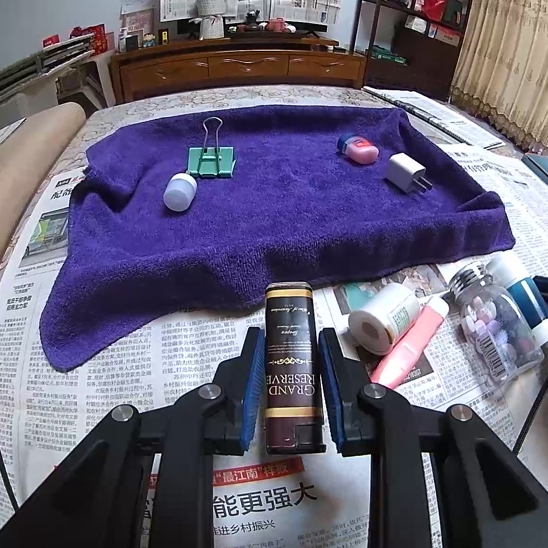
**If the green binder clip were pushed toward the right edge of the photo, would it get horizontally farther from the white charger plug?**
no

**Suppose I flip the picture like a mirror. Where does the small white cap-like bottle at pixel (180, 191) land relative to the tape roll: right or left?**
right

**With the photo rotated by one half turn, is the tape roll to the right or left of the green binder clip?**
left

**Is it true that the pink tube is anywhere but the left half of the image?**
yes

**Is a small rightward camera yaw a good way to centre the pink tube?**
yes

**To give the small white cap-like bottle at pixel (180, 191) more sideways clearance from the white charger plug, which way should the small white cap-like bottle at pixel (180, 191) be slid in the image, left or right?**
left

